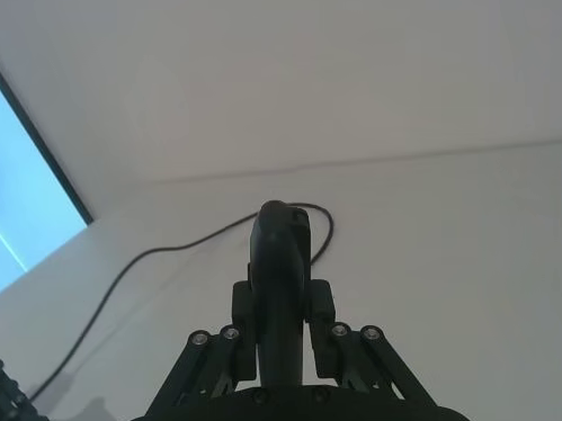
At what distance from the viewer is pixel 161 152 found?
3.236 feet

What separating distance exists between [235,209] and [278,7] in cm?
30.8

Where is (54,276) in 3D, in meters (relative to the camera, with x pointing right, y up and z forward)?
(-0.368, -0.107, 0.703)

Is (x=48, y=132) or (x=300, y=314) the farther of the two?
(x=48, y=132)

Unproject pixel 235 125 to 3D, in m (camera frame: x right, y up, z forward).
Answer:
(-0.085, 0.159, 0.827)

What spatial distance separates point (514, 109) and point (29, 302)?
73.4 cm

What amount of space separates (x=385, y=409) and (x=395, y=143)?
0.612 meters

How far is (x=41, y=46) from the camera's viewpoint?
980 mm

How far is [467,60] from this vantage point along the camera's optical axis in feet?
1.851

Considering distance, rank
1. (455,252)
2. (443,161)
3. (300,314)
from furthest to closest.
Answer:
(443,161), (455,252), (300,314)

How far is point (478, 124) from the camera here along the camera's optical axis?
1.989ft

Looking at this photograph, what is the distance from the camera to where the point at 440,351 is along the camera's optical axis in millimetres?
353

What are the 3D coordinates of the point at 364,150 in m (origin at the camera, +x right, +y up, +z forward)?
(0.134, 0.097, 0.719)

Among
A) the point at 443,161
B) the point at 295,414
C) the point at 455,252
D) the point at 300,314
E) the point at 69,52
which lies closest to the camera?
the point at 295,414

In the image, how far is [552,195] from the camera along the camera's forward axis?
474mm

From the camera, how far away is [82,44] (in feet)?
2.971

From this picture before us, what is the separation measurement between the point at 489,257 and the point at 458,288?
2.01 inches

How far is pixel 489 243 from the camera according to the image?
1.458 ft

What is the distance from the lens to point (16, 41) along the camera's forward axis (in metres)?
1.011

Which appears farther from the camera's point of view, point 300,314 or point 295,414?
point 300,314

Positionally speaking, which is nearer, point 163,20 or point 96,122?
point 163,20

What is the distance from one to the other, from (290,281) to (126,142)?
0.967 meters

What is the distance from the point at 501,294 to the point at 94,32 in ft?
2.820
